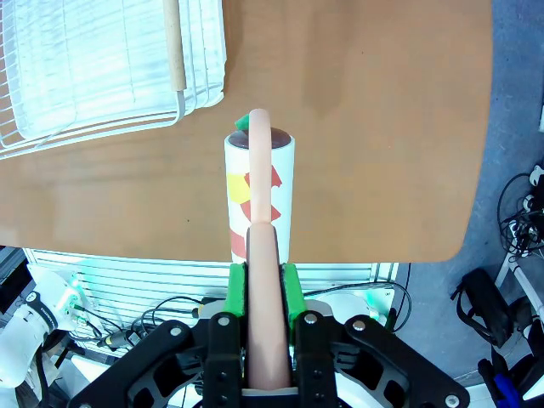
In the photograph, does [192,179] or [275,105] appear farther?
[192,179]

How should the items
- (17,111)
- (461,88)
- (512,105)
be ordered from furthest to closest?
(512,105) → (17,111) → (461,88)

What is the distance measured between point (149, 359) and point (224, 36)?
37.3 centimetres

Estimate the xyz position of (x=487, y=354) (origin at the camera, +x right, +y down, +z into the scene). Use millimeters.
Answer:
(1664, 1124, 1785)

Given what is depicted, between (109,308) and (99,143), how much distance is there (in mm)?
553

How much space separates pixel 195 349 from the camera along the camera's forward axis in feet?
0.325

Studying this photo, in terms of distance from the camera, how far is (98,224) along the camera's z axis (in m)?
0.517

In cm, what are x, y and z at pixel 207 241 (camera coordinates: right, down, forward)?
(-10.8, 5.4, 50.4)

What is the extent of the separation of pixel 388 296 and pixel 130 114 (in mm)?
574

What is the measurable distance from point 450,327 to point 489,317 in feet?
1.818

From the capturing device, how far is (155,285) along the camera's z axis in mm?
693

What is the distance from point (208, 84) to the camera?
14.81 inches

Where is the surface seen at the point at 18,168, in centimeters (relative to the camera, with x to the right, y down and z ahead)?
(-52.9, -8.4, 47.9)

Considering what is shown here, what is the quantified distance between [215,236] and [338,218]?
200mm

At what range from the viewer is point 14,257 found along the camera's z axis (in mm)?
1493

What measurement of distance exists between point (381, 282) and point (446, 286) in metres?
1.244

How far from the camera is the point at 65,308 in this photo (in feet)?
2.306

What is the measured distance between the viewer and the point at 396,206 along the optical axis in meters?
0.438

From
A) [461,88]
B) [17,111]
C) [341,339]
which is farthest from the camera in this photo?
[17,111]

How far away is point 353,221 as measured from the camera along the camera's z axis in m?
0.457

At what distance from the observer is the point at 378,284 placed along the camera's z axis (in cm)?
56.1

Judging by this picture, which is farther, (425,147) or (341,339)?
(425,147)

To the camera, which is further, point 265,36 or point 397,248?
point 397,248
